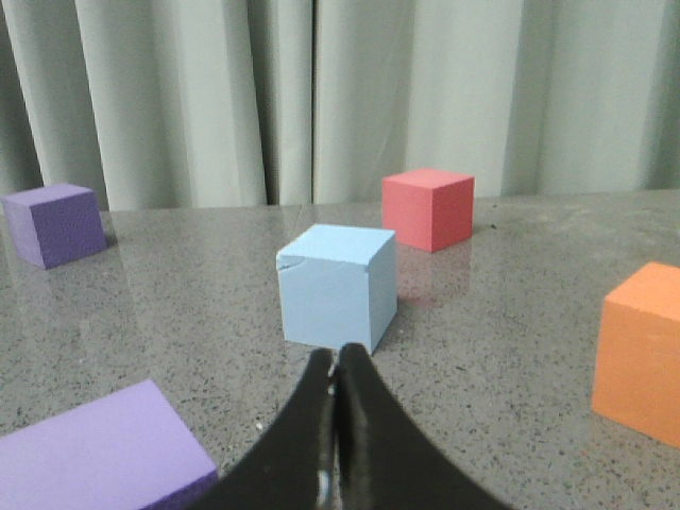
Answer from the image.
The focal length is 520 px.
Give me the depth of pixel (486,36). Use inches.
23 in
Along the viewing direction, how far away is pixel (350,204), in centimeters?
63 cm
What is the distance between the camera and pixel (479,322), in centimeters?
35 cm
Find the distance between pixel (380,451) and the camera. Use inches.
3 in
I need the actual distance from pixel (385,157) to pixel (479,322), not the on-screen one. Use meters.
0.33 m
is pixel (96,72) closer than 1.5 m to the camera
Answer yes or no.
Yes
